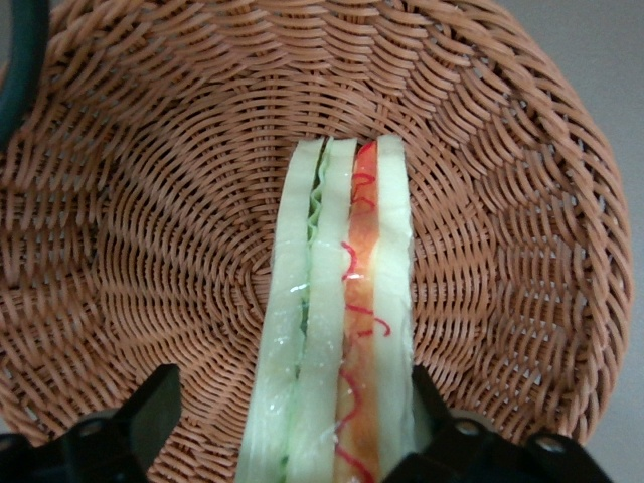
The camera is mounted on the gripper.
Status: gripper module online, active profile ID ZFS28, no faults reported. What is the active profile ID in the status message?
The active profile ID is ZFS28.
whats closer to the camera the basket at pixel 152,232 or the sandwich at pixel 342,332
the sandwich
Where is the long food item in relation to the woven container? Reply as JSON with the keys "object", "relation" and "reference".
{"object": "sandwich", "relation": "in", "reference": "wicker basket"}
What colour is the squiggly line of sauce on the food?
Red
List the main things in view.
A wicker basket, a sandwich, black gripper fingers, a dark green curved object and a grey surface
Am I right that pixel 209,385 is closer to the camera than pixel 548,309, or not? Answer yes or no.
no
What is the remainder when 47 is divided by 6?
The remainder is 5.
